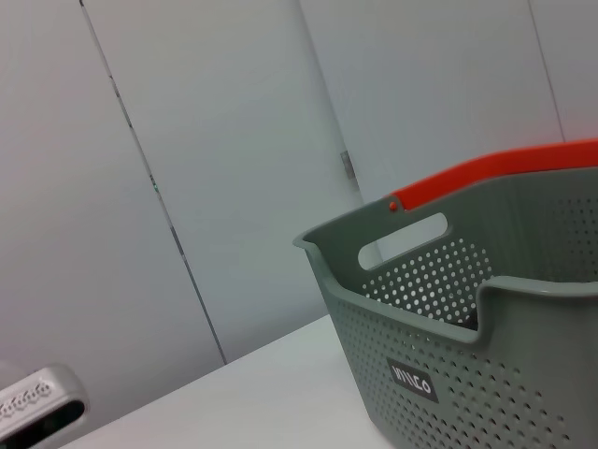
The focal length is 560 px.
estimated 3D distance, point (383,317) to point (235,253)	51.8 cm
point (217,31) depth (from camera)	82.4 cm
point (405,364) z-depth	39.8 cm
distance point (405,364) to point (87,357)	59.4 cm
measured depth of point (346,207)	92.0 cm
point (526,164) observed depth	56.6 cm
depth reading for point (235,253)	87.8 cm
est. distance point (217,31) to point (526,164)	48.6 cm
